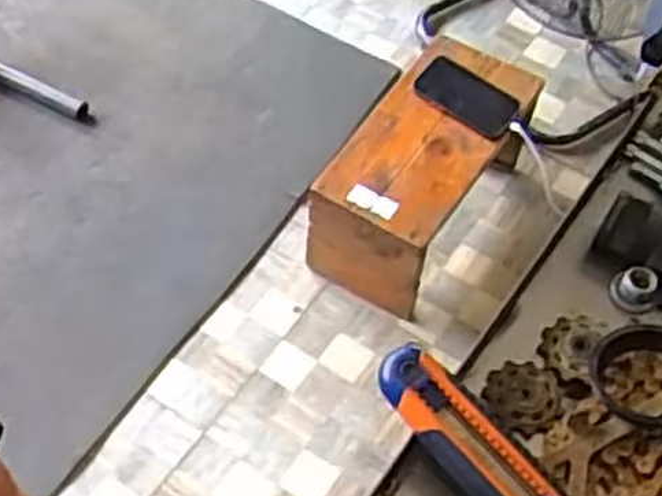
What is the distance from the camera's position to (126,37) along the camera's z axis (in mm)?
1998

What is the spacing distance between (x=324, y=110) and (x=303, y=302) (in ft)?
1.47

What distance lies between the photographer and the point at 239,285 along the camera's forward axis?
5.329 ft

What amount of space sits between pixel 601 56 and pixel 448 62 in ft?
1.44

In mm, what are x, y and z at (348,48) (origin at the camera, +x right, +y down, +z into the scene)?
(36, -410, 2015)

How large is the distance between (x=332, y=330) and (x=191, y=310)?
0.25 m

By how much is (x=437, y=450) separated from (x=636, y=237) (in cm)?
18.1

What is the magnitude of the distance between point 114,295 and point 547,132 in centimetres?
88.1

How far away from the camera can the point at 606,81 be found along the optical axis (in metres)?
1.90

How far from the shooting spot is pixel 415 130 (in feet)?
5.04

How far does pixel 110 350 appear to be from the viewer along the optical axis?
158.8 cm

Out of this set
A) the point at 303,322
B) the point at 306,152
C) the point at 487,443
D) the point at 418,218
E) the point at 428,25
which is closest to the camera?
the point at 487,443

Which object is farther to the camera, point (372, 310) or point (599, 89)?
point (599, 89)

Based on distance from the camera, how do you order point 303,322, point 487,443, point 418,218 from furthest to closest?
point 303,322, point 418,218, point 487,443

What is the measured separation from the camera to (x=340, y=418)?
1.47m

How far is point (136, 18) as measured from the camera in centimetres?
202.8

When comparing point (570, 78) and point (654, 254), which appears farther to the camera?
point (570, 78)

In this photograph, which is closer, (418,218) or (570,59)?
(418,218)

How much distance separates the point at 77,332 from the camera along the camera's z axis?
62.59 inches

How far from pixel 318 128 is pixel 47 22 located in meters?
0.65

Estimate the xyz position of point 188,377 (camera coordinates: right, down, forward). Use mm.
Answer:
(-222, 202, 1498)

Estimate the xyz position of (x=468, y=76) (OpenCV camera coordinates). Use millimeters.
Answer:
(220, -278, 1594)

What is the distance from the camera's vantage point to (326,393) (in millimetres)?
1504
